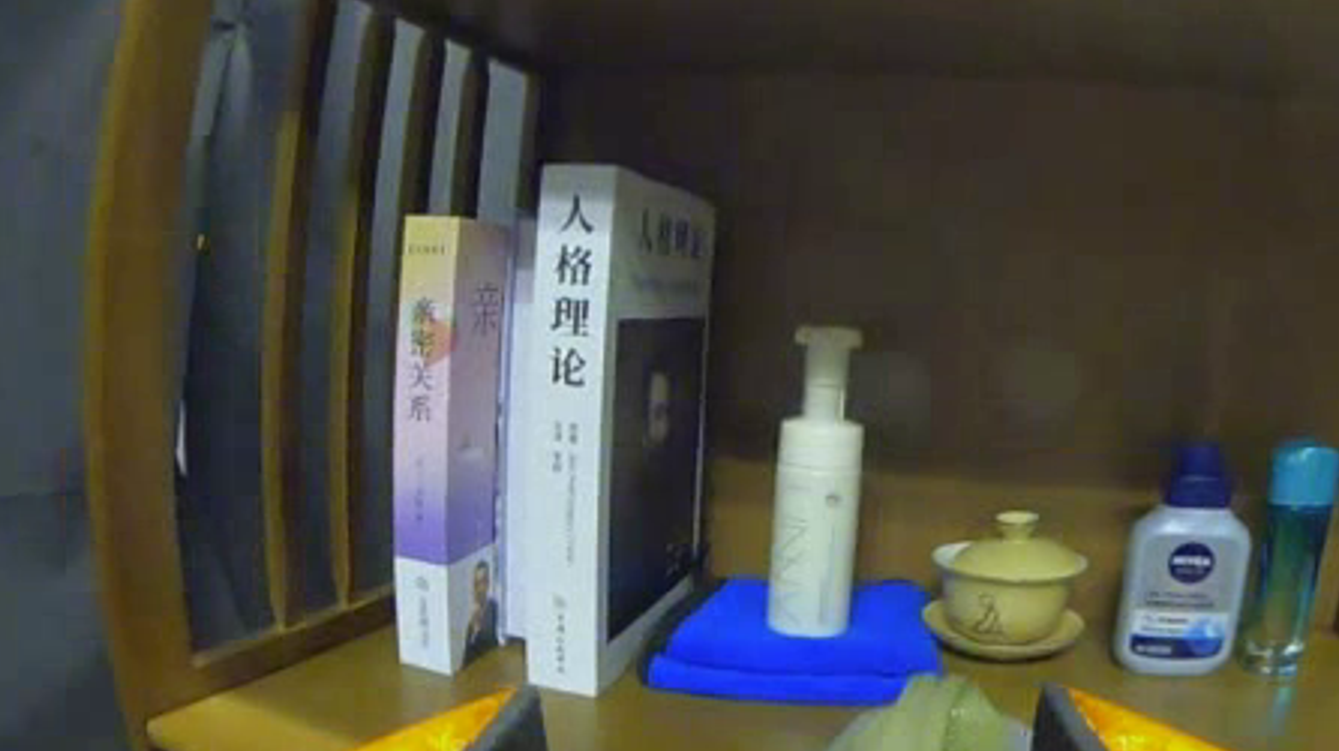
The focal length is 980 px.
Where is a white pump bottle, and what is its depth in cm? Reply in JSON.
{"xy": [821, 449], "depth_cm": 48.6}
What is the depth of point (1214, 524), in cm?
45.1
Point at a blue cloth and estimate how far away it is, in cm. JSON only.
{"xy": [728, 659], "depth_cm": 43.0}
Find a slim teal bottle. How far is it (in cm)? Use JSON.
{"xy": [1301, 479], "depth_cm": 44.3}
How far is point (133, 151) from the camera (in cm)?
29.8
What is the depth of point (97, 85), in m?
0.770
